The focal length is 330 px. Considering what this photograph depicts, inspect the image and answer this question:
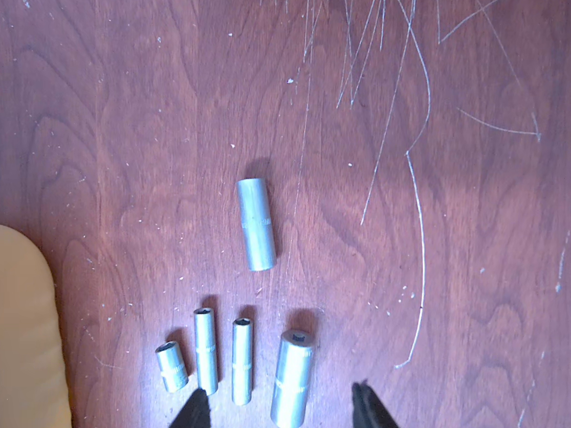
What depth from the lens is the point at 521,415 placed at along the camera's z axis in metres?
0.178

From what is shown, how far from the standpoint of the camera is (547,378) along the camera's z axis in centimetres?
17.5

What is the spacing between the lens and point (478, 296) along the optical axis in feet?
0.581

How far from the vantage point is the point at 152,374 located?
0.207 metres

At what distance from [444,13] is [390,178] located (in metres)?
0.082

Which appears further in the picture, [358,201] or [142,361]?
[142,361]

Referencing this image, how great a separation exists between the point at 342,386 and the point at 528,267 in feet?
0.388

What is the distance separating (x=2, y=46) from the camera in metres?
0.209

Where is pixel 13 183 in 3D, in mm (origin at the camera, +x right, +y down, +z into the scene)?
(-175, -18, 214)

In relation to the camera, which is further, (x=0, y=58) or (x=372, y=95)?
(x=0, y=58)

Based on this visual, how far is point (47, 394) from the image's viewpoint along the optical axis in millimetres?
193

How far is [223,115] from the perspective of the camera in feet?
0.628

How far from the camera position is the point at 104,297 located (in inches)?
8.23

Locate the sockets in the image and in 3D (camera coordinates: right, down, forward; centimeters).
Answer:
[243, 359], at (-2.5, 7.9, 18.9)

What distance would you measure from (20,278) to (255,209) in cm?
14.0

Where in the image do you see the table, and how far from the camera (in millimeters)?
(543, 237), 171 millimeters

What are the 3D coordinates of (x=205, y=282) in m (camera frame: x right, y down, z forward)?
(-0.049, 0.039, 0.199)

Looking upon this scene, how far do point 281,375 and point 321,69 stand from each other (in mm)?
158
